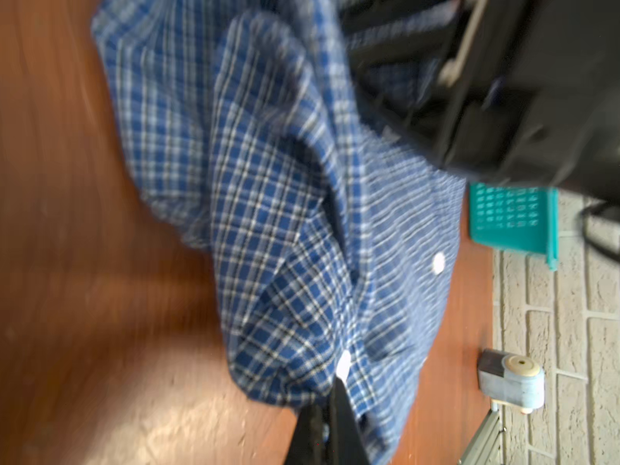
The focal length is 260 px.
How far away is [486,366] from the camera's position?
421 mm

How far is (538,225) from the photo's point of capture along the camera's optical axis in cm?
32.3

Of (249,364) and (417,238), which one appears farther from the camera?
(417,238)

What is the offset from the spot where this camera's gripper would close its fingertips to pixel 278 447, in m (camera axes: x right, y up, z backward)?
(-0.023, -0.058, -0.051)

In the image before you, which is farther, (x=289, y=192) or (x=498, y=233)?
(x=498, y=233)

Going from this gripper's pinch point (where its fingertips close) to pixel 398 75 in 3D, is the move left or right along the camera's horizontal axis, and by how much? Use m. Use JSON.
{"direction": "right", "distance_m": 0.035}

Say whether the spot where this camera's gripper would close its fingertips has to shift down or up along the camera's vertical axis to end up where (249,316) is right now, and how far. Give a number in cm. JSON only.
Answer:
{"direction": "up", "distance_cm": 2.7}

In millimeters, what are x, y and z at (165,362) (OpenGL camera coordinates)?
(-58, -49, -108)

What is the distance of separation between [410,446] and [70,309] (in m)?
0.30

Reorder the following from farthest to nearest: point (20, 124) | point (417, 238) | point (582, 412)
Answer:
point (582, 412), point (417, 238), point (20, 124)

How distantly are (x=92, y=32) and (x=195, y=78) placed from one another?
1.21 inches

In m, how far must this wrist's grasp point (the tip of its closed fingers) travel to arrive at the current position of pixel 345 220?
0.06

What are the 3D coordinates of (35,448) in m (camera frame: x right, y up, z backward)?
(-0.084, -0.062, -0.084)

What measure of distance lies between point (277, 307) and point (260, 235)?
24 mm

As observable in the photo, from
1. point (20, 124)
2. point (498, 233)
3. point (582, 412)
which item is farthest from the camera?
point (582, 412)

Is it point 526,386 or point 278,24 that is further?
point 526,386

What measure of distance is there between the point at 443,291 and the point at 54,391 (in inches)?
8.07

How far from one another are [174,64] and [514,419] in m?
0.80

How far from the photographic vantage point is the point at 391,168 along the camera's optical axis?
14.4cm

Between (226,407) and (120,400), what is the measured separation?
0.04m

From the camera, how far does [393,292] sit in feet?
0.44

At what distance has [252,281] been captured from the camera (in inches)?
3.53

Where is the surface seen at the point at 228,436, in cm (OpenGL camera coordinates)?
(-3.8, -9.1, -12.4)

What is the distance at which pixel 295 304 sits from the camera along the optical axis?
8.9 centimetres

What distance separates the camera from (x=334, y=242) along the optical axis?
0.319 ft

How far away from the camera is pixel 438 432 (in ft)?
0.99

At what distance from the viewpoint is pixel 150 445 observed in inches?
4.07
